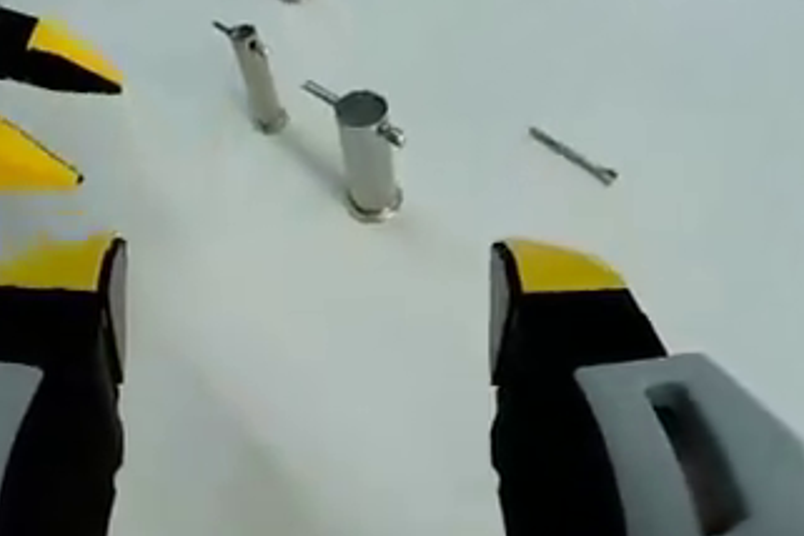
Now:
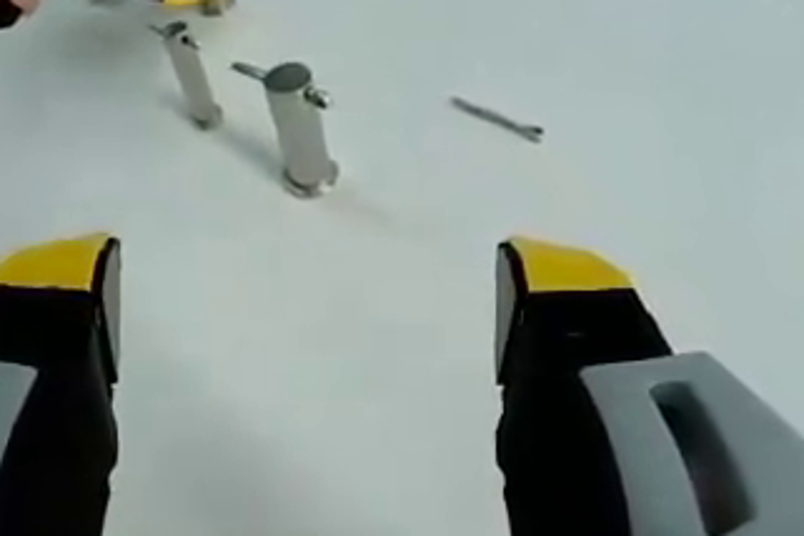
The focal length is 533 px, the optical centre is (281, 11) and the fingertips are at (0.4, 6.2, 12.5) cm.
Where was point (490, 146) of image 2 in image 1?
[563, 184]
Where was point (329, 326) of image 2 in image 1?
[373, 361]
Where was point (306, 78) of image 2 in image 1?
[381, 113]
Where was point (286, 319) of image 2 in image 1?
[331, 348]
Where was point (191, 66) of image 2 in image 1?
[258, 71]
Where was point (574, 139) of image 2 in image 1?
[646, 179]
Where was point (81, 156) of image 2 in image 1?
[136, 150]
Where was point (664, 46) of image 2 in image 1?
[744, 86]
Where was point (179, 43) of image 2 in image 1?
[246, 47]
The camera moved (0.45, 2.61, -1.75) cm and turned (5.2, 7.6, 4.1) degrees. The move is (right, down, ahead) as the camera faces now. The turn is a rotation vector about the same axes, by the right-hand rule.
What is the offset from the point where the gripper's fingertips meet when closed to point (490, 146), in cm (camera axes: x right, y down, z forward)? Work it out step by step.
Same point in image 1: (563, 184)
Lens distortion: too large to triangulate
Depth by eye ≈ 23.7 cm
Right of the camera ≈ 10.0 cm
Down from the camera ≈ 6.5 cm
Offset = (right, down, depth) − fingertips = (10.0, 6.5, 23.7) − (0.4, 6.2, 12.5) = (9.6, 0.3, 11.2) cm
Between the fingers? no
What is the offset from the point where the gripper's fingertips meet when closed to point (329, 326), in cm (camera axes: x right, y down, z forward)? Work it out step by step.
Same point in image 1: (373, 361)
Lens distortion: too large to triangulate
Depth by eye ≈ 17.7 cm
Right of the camera ≈ 1.8 cm
Down from the camera ≈ 12.1 cm
Offset = (right, down, depth) − fingertips = (1.8, 12.1, 17.7) − (0.4, 6.2, 12.5) = (1.4, 5.9, 5.2) cm
Between the fingers? no
